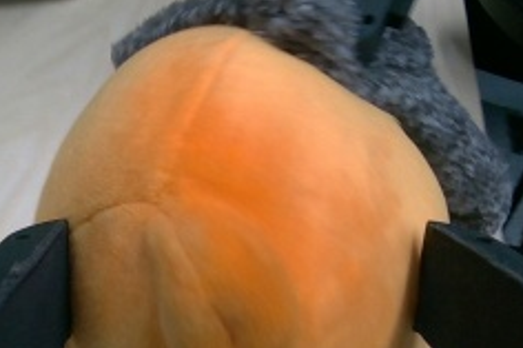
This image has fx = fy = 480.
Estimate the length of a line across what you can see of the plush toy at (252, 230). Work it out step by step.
Physical span ≈ 8.1 cm
Edge pixels: (65, 140), (412, 307)
Span in the image = √((412 - 65)² + (307 - 140)²) = 385 px
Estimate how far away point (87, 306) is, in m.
0.091
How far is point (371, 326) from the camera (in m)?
0.088
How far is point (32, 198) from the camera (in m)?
0.214
